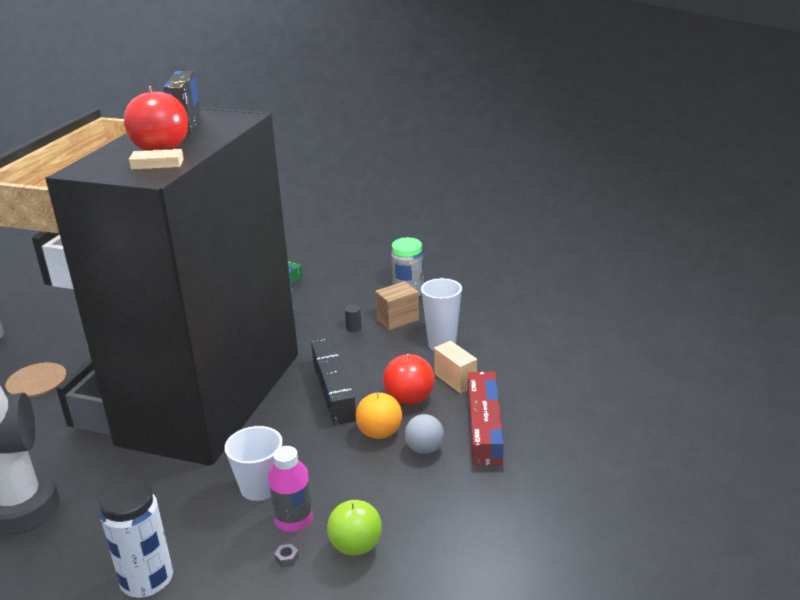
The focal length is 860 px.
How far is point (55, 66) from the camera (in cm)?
335.4
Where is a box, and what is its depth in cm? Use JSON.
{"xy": [333, 382], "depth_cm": 134.4}
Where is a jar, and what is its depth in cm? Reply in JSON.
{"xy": [408, 263], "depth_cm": 161.3}
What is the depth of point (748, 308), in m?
1.587
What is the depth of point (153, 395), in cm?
121.8
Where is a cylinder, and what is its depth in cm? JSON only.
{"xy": [353, 318], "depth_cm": 154.7}
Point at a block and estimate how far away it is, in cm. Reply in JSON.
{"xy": [156, 159], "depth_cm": 109.7}
